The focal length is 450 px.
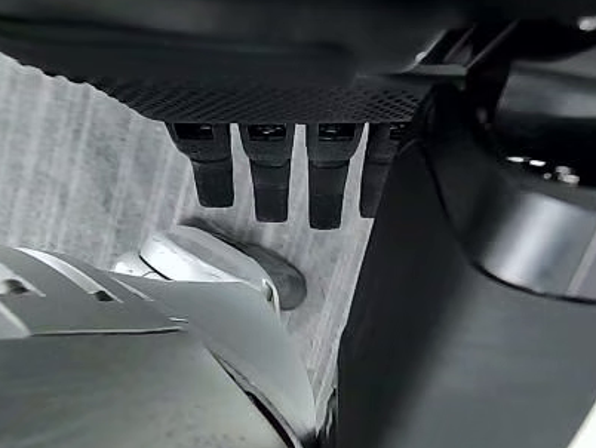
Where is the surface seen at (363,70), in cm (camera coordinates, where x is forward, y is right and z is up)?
(6.8, 1.0, 2.3)

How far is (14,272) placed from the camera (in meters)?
0.107

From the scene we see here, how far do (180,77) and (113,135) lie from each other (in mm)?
524

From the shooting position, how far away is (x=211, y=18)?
5.7cm

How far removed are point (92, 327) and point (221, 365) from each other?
0.099ft

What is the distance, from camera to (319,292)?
26.42 inches

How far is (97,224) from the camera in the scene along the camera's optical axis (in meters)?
0.574

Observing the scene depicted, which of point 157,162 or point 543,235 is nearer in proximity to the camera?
point 543,235

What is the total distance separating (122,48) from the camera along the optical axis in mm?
63

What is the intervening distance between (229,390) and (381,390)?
3.9 centimetres

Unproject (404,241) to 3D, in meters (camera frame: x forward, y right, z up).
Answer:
(0.067, 0.016, -0.003)

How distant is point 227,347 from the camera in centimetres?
12.5

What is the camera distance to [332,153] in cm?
13.5

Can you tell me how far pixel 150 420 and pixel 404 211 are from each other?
0.183 ft

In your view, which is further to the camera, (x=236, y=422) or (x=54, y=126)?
(x=54, y=126)

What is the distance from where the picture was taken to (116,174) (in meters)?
0.560

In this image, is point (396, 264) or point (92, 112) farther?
point (92, 112)

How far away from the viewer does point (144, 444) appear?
75mm

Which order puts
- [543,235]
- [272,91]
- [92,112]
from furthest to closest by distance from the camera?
[92,112] > [272,91] > [543,235]

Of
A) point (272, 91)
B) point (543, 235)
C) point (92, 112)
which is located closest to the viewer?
point (543, 235)

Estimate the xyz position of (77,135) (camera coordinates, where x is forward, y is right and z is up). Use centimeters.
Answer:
(54.3, -26.4, 10.6)

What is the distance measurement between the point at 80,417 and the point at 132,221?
53.6 cm

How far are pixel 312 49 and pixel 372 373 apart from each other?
0.052 meters
